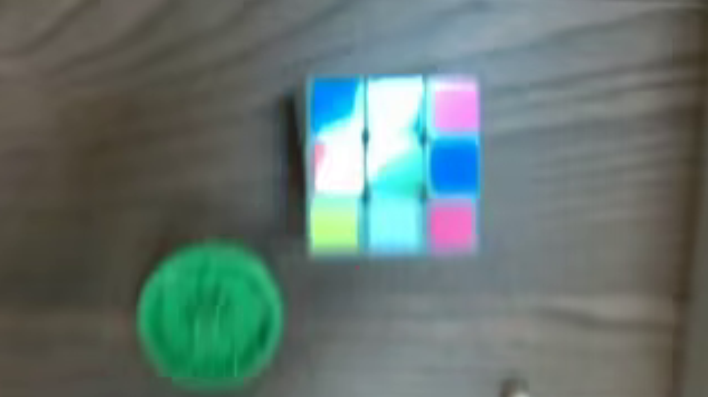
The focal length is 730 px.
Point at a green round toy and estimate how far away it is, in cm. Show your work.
Location: (211, 299)
Edge pixels: (209, 244), (209, 389)
Span in the image = 389 − 244 = 145 px
Real span ≈ 5.4 cm
Depth = focal length × real span / span in the image = 730 × 5.4 / 145 = 27.2 cm
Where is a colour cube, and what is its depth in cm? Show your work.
Location: (394, 126)
Edge pixels: (391, 76), (391, 255)
Span in the image = 255 − 76 = 179 px
Real span ≈ 5.7 cm
Depth = focal length × real span / span in the image = 730 × 5.7 / 179 = 23.2 cm
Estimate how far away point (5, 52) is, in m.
0.26
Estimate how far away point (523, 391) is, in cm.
30.3
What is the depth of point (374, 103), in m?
0.23
